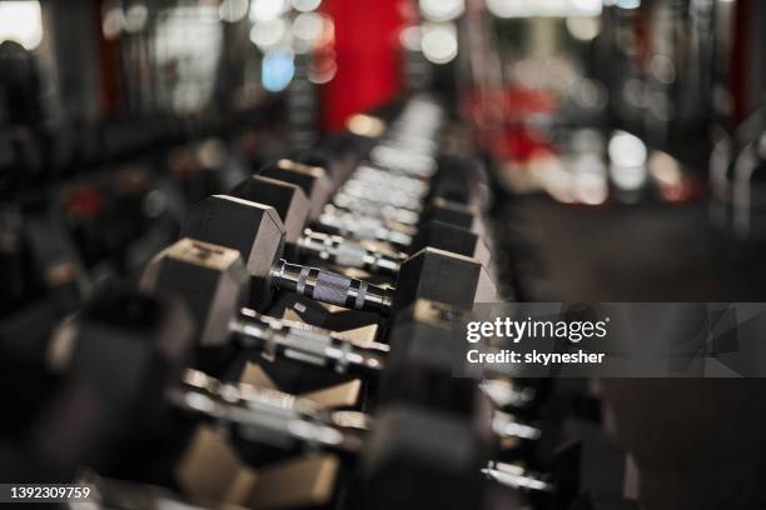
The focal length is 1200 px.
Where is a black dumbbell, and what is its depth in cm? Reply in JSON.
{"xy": [324, 285], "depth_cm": 129.5}
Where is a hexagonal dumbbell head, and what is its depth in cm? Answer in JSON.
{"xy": [125, 349], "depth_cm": 94.6}
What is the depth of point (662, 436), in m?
1.77
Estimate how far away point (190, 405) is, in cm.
100.7
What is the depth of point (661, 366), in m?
1.32
